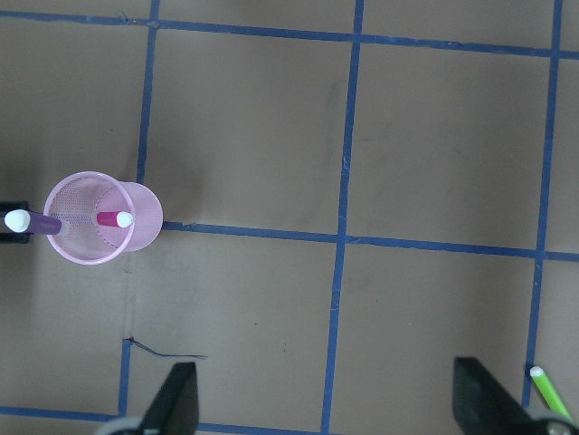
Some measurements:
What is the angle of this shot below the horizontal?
89 deg

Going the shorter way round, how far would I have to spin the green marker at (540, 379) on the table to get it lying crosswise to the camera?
58 deg

